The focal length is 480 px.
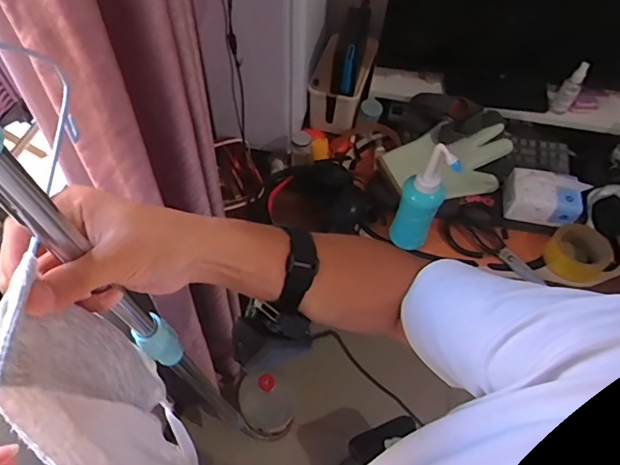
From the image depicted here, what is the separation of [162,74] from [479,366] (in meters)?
0.46

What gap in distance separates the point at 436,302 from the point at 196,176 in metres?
0.46

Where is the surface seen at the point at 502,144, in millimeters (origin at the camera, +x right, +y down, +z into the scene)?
(408, -188, 1062)

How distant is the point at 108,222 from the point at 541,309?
0.893 feet

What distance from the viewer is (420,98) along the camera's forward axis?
1109 millimetres

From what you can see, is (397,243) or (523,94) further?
(523,94)

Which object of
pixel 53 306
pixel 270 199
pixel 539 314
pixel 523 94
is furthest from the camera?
pixel 523 94

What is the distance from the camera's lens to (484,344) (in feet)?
1.06

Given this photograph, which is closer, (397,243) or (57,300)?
(57,300)

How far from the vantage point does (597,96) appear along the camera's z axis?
1.11 meters

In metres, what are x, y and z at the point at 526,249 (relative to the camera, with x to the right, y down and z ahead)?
(0.431, 0.033, 1.001)

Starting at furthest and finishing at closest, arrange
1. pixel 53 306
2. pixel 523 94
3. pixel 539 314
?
pixel 523 94 > pixel 539 314 > pixel 53 306

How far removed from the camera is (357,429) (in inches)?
60.65

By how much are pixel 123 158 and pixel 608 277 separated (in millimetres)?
897

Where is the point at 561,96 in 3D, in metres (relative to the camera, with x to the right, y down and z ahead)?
(0.537, -0.291, 1.077)

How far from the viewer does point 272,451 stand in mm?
1476

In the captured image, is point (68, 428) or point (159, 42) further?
point (159, 42)

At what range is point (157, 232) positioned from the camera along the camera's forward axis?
280mm

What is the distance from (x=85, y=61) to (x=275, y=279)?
11.19 inches

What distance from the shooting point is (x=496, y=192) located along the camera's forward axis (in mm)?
1060

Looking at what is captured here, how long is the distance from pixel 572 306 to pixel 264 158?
84.2 centimetres

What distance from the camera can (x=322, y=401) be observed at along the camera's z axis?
1525 mm

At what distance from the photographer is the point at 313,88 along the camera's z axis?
1.09 meters
